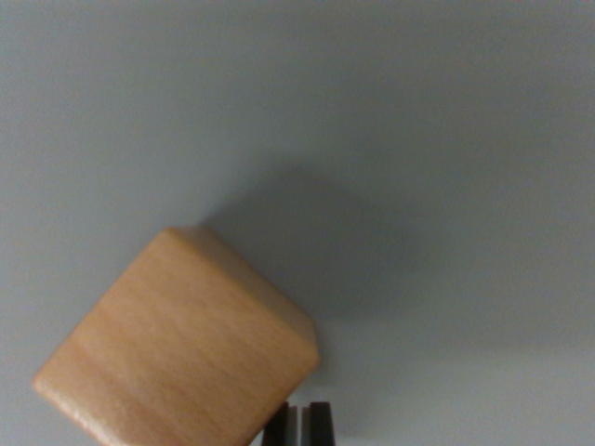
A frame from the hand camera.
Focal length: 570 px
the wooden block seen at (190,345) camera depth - 12 cm.
